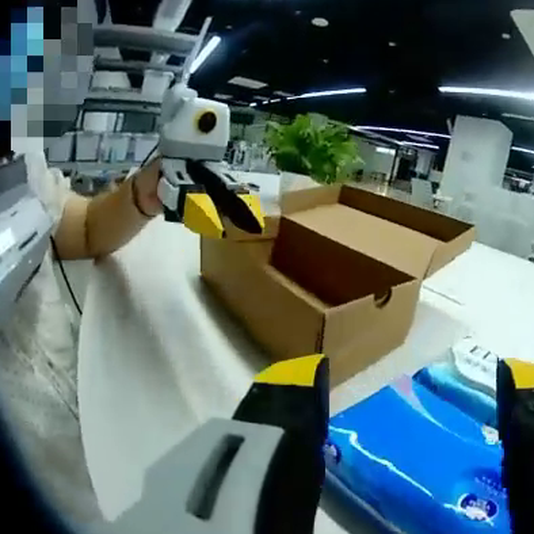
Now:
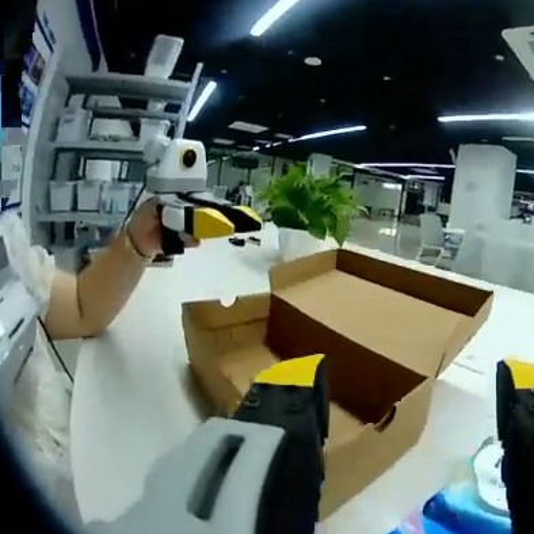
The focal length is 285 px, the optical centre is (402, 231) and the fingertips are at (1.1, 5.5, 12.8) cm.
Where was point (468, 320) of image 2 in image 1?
[448, 245]
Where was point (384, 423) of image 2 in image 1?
[381, 303]
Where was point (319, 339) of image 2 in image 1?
[323, 251]
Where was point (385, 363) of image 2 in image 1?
[380, 267]
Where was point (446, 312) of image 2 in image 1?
[431, 239]
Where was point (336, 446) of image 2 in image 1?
[340, 311]
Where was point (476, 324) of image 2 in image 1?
[457, 250]
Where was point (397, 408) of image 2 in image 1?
[392, 294]
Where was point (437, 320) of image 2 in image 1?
[423, 242]
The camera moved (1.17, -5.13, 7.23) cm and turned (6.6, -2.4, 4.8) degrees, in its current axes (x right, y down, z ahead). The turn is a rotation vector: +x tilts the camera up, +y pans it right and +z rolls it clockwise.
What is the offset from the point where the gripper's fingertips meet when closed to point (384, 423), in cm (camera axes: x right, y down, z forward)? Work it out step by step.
Same point in image 1: (381, 303)
Lens distortion: too large to triangulate
Depth by eye ≈ 18.4 cm
Right of the camera ≈ -1.5 cm
Down from the camera ≈ 14.9 cm
From the fingertips = (right, down, depth) - fingertips = (-1.5, 14.9, 18.4) - (1.1, 5.5, 12.8) = (-2.6, 9.4, 5.6) cm
If I closed now, would that point be between the fingertips? no
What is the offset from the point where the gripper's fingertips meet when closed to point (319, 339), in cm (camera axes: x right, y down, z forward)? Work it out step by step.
Same point in image 1: (323, 251)
Lens distortion: too large to triangulate
Depth by eye ≈ 33.2 cm
Right of the camera ≈ -10.6 cm
Down from the camera ≈ 13.7 cm
From the fingertips = (right, down, depth) - fingertips = (-10.6, 13.7, 33.2) - (1.1, 5.5, 12.8) = (-11.7, 8.2, 20.4) cm
If I closed now, would that point be between the fingertips? no
